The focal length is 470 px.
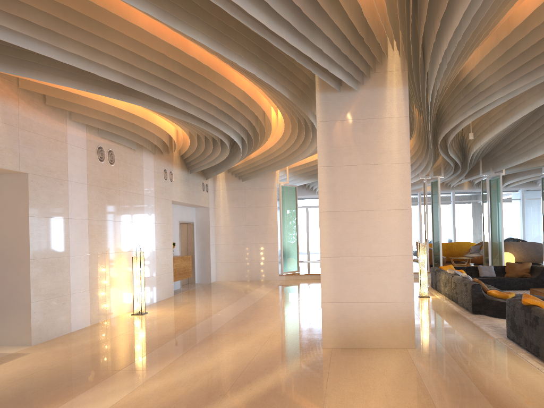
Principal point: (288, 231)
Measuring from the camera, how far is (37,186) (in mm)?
7309

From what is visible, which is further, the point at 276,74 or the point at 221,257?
the point at 221,257

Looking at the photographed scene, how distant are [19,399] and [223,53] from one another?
4.10m

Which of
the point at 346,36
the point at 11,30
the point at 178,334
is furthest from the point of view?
the point at 178,334

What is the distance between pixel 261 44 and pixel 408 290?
11.9 ft

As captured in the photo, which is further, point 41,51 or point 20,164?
point 20,164

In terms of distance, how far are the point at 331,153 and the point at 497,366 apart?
336 centimetres

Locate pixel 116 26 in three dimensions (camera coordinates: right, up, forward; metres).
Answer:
(-1.86, 2.21, 5.08)

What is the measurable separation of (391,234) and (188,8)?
3.72 metres

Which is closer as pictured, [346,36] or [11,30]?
[11,30]

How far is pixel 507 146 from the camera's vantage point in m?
13.3

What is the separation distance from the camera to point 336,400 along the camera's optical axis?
4427mm

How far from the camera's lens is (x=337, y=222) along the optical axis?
6468mm

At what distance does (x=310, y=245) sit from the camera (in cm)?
2382

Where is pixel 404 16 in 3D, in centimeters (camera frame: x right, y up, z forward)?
(148, 275, 603)

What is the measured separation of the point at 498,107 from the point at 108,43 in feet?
22.3

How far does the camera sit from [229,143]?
10.3 meters

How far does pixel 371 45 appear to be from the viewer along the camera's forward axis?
5.86 meters

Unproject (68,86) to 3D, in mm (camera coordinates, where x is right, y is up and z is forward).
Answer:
(-2764, 1824, 5931)

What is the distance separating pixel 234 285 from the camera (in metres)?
15.1

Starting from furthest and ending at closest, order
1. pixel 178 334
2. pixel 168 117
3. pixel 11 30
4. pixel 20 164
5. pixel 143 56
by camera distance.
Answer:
pixel 168 117 → pixel 178 334 → pixel 20 164 → pixel 143 56 → pixel 11 30

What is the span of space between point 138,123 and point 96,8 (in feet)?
15.3

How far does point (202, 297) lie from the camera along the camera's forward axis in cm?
1226
